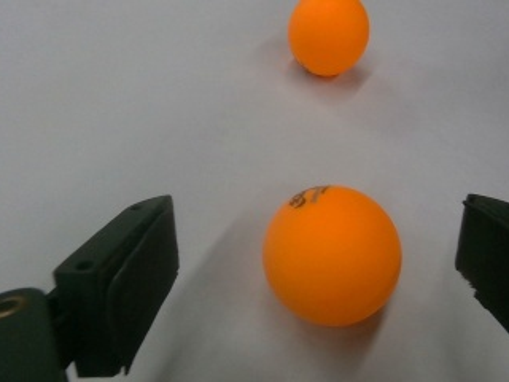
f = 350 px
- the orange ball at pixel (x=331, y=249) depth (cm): 8.5
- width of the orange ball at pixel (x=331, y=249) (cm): 3.7
